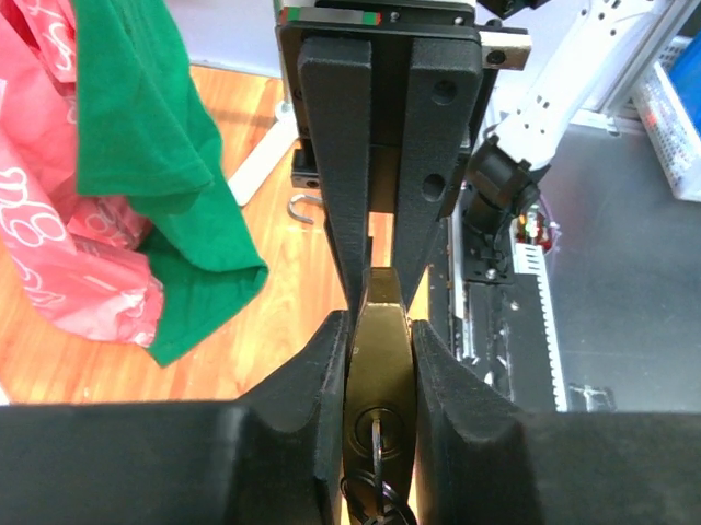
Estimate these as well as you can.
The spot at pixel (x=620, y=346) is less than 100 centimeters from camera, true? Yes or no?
Yes.
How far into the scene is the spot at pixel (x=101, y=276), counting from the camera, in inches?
The depth is 16.2 inches.
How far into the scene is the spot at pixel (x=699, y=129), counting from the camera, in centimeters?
It's 70.3 centimeters away.
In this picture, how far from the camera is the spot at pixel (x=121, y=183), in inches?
Approximately 14.2 inches.
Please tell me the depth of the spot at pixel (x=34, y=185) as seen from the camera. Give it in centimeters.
It's roughly 32.8 centimeters from the lens.
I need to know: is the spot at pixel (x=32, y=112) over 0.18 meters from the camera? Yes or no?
Yes.
